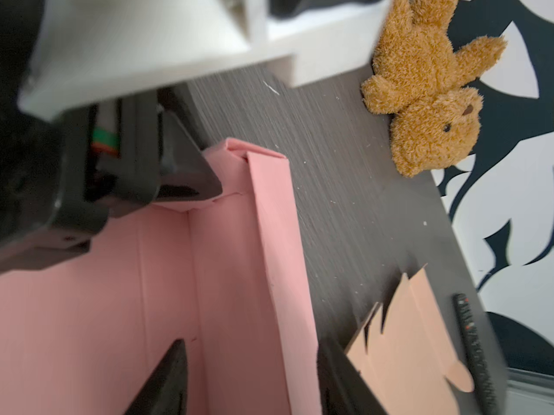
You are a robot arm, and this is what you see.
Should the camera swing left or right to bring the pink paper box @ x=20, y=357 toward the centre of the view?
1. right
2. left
2
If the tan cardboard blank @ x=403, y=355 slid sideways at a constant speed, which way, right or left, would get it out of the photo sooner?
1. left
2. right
2
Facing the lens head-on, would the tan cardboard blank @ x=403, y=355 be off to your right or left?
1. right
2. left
2
